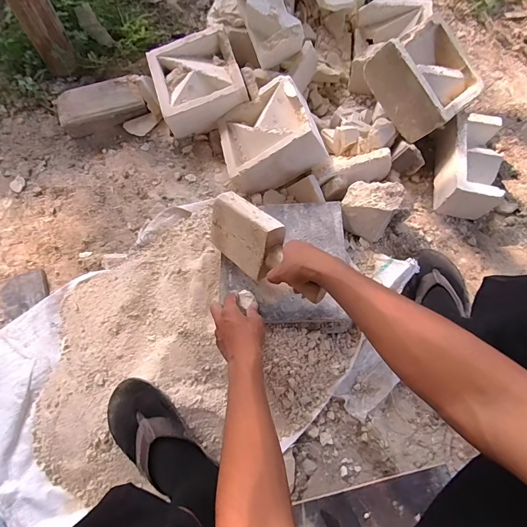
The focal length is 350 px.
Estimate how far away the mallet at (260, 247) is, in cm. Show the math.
Edges: (212, 204), (323, 297)
True span ≈ 25.0 cm
Apparent span = √((323 − 212)² + (297 − 204)²) = 145 px
Distance from the camera = focal length × true span / apparent span = 350 × 25.0 / 145 = 60.3 cm
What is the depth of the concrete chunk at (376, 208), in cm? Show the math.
Edges: (341, 201), (403, 201)
True span ≈ 12.9 cm
Apparent span = 403 − 341 = 62 px
Distance from the camera = focal length × true span / apparent span = 350 × 12.9 / 62 = 72.8 cm
